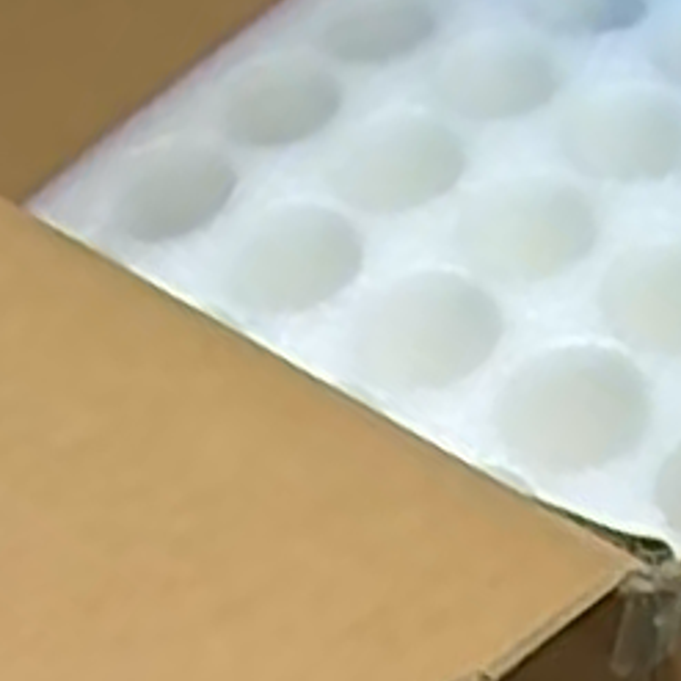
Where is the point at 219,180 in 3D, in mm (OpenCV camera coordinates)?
(-37, -49, 547)

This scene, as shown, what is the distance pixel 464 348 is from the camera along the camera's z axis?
481 millimetres

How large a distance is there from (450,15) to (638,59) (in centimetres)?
6.7

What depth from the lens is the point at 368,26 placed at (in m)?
0.591

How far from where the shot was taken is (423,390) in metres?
0.472

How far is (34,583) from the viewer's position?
0.878ft

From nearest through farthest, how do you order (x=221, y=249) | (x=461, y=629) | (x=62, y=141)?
1. (x=461, y=629)
2. (x=221, y=249)
3. (x=62, y=141)

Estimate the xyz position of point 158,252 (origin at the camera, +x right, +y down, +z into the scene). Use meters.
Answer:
(-0.054, -0.026, 0.528)

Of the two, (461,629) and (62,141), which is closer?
(461,629)

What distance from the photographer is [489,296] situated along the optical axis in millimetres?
495

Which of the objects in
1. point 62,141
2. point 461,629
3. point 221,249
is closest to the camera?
point 461,629

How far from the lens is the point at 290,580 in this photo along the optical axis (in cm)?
27.1

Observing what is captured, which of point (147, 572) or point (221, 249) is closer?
point (147, 572)

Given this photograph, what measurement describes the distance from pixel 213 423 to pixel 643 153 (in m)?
0.255

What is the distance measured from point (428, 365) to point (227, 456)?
187 millimetres

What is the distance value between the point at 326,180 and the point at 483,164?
4.8 cm

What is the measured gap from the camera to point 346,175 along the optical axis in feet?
1.761

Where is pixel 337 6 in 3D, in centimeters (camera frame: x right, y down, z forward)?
(0.0, -11.3, 60.3)

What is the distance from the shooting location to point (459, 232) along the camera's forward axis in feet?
1.691

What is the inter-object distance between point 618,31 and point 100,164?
0.172 m

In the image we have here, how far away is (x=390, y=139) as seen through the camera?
54.6 centimetres

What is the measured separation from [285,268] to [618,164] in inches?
4.13
